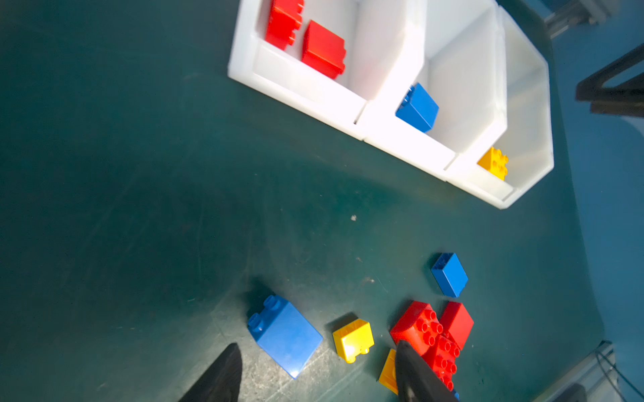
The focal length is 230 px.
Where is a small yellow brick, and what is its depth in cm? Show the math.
Position in the image: (353, 340)
Edges: (336, 351), (371, 331)
Apparent size = √((371 − 336)² + (351 − 331)²) = 40 px
Actual size ≈ 3.4 cm
Distance from the camera = focal length × actual size / apparent size = 230 × 3.4 / 40 = 19.6 cm
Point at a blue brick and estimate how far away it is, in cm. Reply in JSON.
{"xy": [286, 333], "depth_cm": 15.0}
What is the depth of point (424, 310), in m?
0.230
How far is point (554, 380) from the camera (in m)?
0.368
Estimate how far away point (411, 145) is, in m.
0.216
